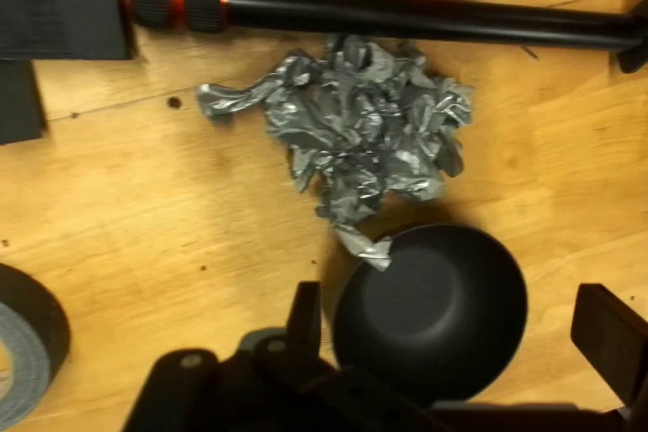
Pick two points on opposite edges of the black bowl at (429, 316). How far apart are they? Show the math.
Physical size ≈ 15.6 cm
Edges: (355, 271), (516, 349)
Size in the image = √((516 − 355)² + (349 − 271)²) = 179 px
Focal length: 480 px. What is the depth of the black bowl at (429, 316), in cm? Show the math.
Distance = focal length × physical size ÷ size in the image = 480 × 15.6 ÷ 179 = 41.8 cm
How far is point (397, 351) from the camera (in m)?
0.453
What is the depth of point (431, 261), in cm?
43.8
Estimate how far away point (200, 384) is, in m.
0.100
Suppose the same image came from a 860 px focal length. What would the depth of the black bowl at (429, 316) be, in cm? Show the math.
Distance = focal length × physical size ÷ size in the image = 860 × 15.6 ÷ 179 = 74.9 cm
